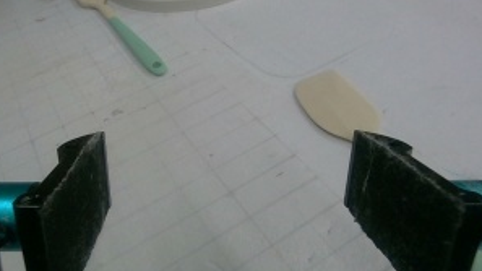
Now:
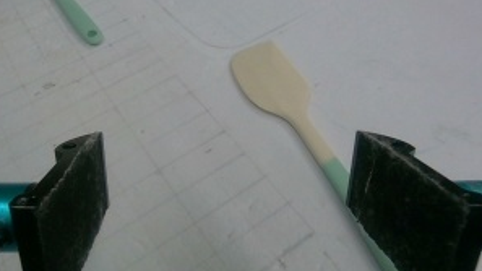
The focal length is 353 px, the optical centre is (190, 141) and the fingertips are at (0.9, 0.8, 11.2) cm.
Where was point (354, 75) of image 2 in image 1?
[423, 101]
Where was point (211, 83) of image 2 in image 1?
[277, 109]
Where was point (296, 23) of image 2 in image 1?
[357, 53]
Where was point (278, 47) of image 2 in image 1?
[341, 76]
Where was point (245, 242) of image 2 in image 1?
[328, 266]
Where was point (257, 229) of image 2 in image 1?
[338, 253]
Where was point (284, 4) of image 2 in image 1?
[343, 35]
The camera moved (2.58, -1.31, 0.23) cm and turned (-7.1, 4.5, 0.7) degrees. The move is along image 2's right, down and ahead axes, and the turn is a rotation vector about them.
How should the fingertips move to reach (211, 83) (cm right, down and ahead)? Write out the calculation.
Same point in image 1: (277, 109)
Lens distortion: small
With the camera's turn undone = (277, 109) rotated by (7.1, -4.5, -0.7) degrees = (249, 64)
Shift in x = 249 − 211 = 38 px
Pixels from centre = 249 − 190 = 59 px
Depth = (focal length × move right − pixels from centre × move ahead) ÷ shift = (353 × 2.58 − 59 × 0.23) ÷ 38 = (910.74 − 13.57) ÷ 38 = 897.17 ÷ 38 = 23.6 cm
Right of the camera = (x − centre x) × depth ÷ focal length = (211 − 190) × 23.6 ÷ 353 = 1.4 cm
Down from the camera = (y − centre y) × depth ÷ focal length = (83 − 141) × 23.6 ÷ 353 = -3.9 cm
From the fingertips = (right, down, depth) − fingertips = (1.4, -3.9, 23.6) − (0.9, 0.8, 11.2) = (0.5, -4.7, 12.4) cm
Would closing now pinch that exact spot? no
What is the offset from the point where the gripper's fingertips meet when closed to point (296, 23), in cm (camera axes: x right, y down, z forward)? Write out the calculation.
Same point in image 1: (357, 53)
Lens distortion: small
With the camera's turn undone = (357, 53) rotated by (7.1, -4.5, -0.7) degrees = (329, 7)
Shift in x = 329 − 296 = 33 px
Pixels from centre = 329 − 190 = 139 px
Depth = (focal length × move right − pixels from centre × move ahead) ÷ shift = (353 × 2.58 − 139 × 0.23) ÷ 33 = (910.74 − 31.97) ÷ 33 = 878.77 ÷ 33 = 26.6 cm
Right of the camera = (x − centre x) × depth ÷ focal length = (296 − 190) × 26.6 ÷ 353 = 8.0 cm
Down from the camera = (y − centre y) × depth ÷ focal length = (23 − 141) × 26.6 ÷ 353 = -8.9 cm
From the fingertips = (right, down, depth) − fingertips = (8.0, -8.9, 26.6) − (0.9, 0.8, 11.2) = (7.1, -9.7, 15.4) cm
Would closing now pinch that exact spot? no
